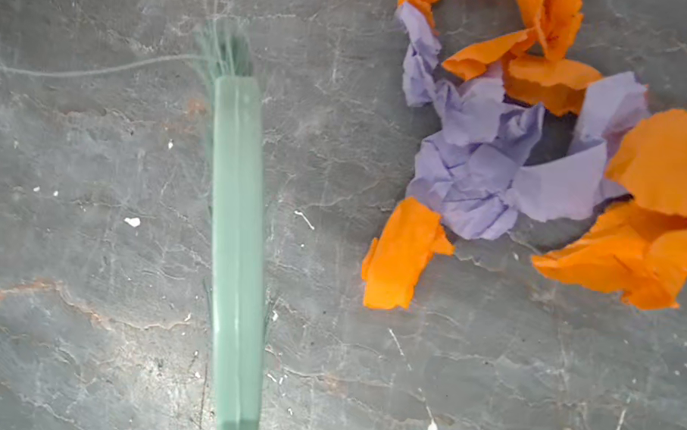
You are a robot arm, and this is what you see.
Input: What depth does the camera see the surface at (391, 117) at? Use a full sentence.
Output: The surface at (391, 117) appears at a camera distance of 311 millimetres.
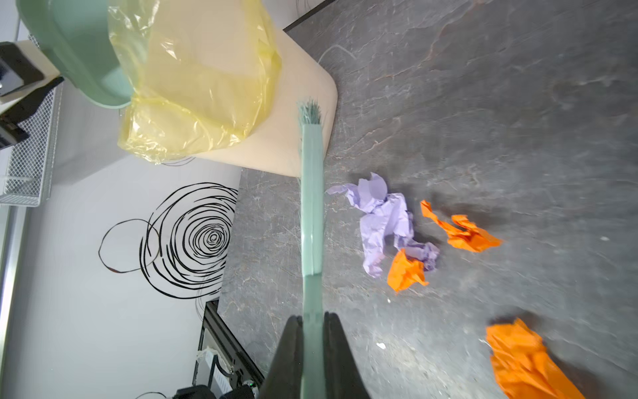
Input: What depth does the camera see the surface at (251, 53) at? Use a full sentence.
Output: The surface at (251, 53) appears at a camera distance of 244 millimetres.
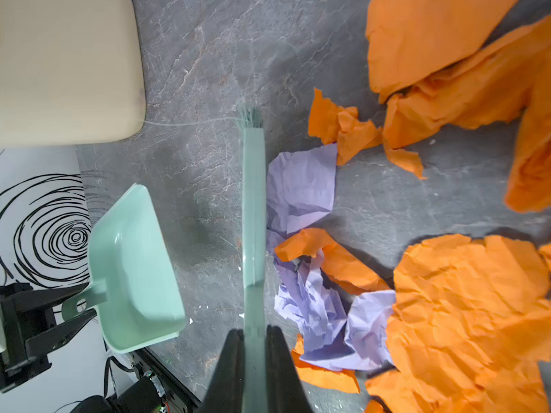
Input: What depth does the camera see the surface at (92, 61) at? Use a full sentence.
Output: The surface at (92, 61) appears at a camera distance of 229 millimetres.
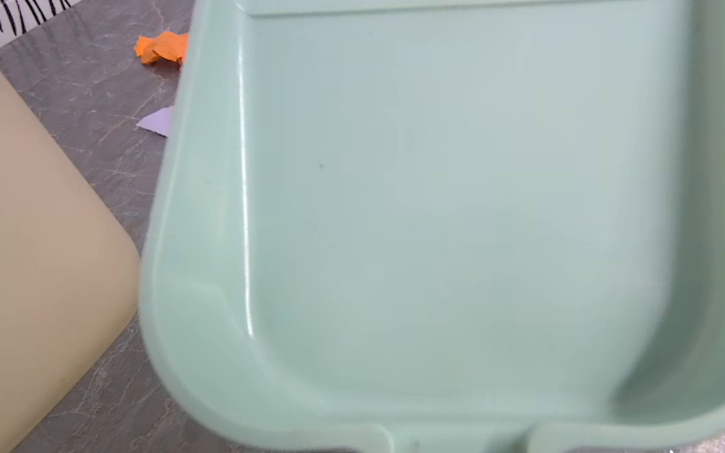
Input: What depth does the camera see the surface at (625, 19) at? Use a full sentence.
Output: The surface at (625, 19) appears at a camera distance of 118 millimetres.
